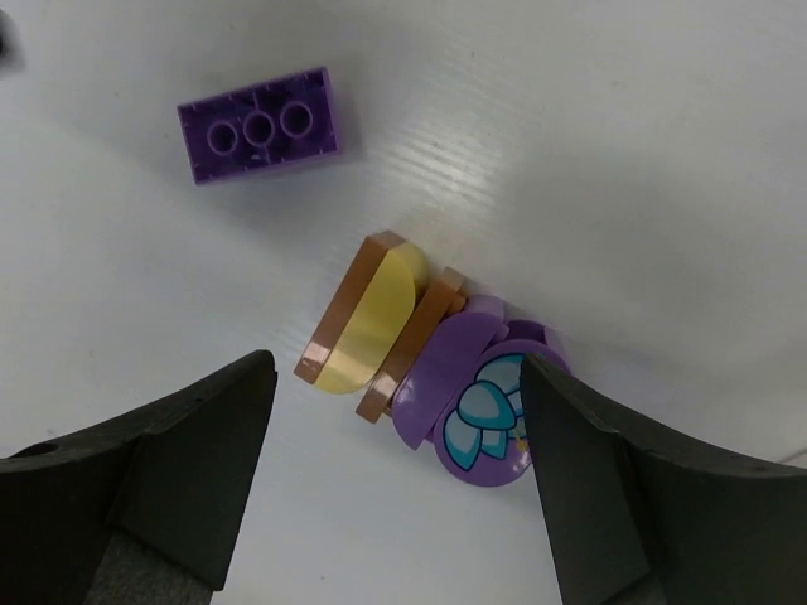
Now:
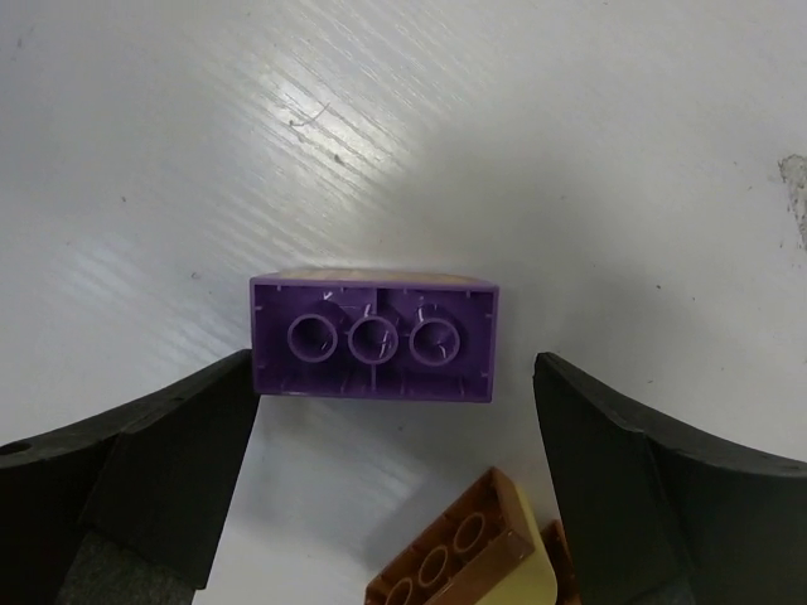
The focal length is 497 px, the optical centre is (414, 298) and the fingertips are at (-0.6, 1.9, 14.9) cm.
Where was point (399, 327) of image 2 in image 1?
[274, 116]
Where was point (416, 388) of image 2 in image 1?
[292, 155]
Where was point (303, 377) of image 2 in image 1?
[222, 167]
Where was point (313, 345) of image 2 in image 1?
[225, 144]
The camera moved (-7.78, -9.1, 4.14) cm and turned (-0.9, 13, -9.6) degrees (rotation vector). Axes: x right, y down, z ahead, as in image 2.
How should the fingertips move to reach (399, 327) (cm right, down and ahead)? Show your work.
Match in image 1: (274, 116)
Lens distortion: small
With the camera's turn undone = (274, 116) rotated by (0.9, -13, 9.6) degrees = (179, 57)
Disparity in y = 57 − 327 = -270 px
Pixels from centre = 57 − 298 = -241 px
Depth = (focal length × move down − pixels from centre × move ahead) ÷ disparity = (497 × (-9.1) − (-241) × 4.14) ÷ (-270) = (-4522.7 − (-997.74)) ÷ (-270) = -3524.96 ÷ (-270) = 13.1 cm
Right of the camera = (x − centre x) × depth ÷ focal length = (399 − 414) × 13.1 ÷ 497 = -0.4 cm
Down from the camera = (y − centre y) × depth ÷ focal length = (327 − 298) × 13.1 ÷ 497 = 0.8 cm
From the fingertips = (right, down, depth) − fingertips = (-0.4, 0.8, 13.1) − (-0.6, 1.9, 14.9) = (0.2, -1.1, -1.8) cm
If I closed now, would that point be between the fingertips? no
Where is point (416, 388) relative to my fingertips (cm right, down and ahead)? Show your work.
Match in image 1: (292, 155)
Lens distortion: small
With the camera's turn undone = (292, 155) rotated by (0.9, -13, 9.6) degrees = (192, 104)
Disparity in y = 104 − 388 = -284 px
Pixels from centre = 104 − 298 = -194 px
Depth = (focal length × move down − pixels from centre × move ahead) ÷ disparity = (497 × (-9.1) − (-194) × 4.14) ÷ (-284) = (-4522.7 − (-803.16)) ÷ (-284) = -3719.54 ÷ (-284) = 13.1 cm
Right of the camera = (x − centre x) × depth ÷ focal length = (416 − 414) × 13.1 ÷ 497 = 0.1 cm
Down from the camera = (y − centre y) × depth ÷ focal length = (388 − 298) × 13.1 ÷ 497 = 2.4 cm
From the fingertips = (right, down, depth) − fingertips = (0.1, 2.4, 13.1) − (-0.6, 1.9, 14.9) = (0.7, 0.5, -1.8) cm
If I closed now, would that point be between the fingertips? maybe
